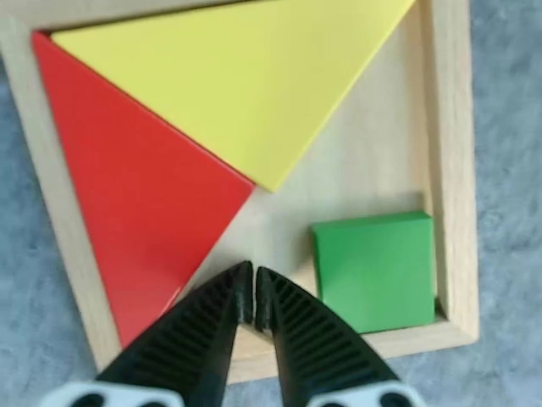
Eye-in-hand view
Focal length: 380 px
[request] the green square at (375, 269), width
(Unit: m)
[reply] 0.04 m.
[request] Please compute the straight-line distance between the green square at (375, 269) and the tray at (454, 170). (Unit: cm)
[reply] 4 cm.
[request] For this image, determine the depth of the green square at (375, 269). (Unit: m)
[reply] 0.11 m.
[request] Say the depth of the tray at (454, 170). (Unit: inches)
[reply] 4 in.
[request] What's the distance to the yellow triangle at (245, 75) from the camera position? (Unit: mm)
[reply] 100 mm.
